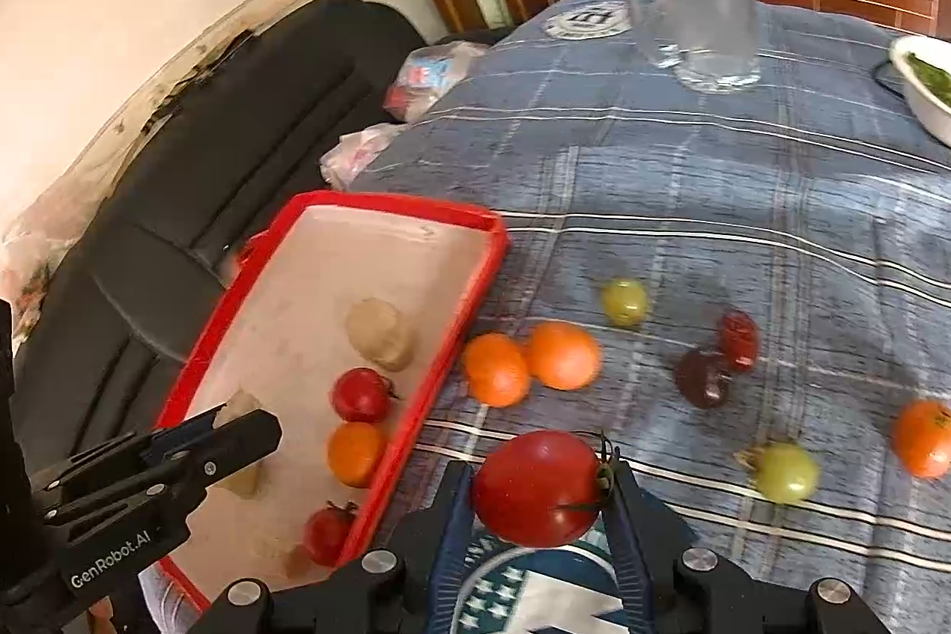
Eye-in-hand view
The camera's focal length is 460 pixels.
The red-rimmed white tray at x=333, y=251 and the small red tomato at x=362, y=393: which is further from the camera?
red-rimmed white tray
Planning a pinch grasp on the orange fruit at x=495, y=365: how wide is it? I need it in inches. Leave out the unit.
1.2
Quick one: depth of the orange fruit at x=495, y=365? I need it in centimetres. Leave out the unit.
21.9
